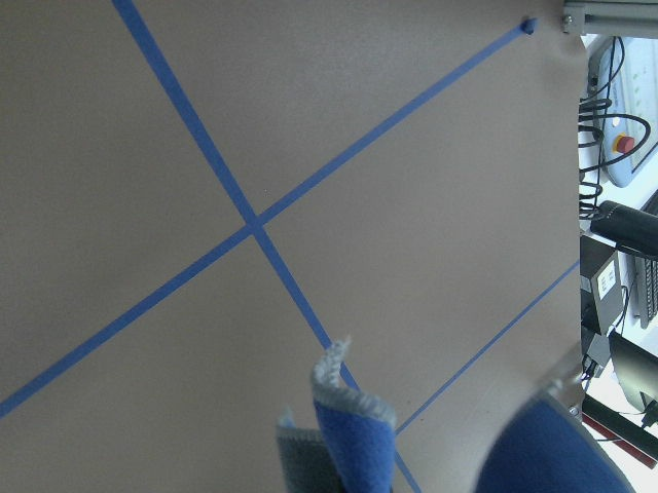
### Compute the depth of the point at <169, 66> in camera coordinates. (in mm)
296

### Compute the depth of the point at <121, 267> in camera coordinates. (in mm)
332

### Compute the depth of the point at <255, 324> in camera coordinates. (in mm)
421

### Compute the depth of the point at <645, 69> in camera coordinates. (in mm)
740

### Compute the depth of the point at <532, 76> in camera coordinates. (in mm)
490

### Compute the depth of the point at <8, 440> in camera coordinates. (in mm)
337

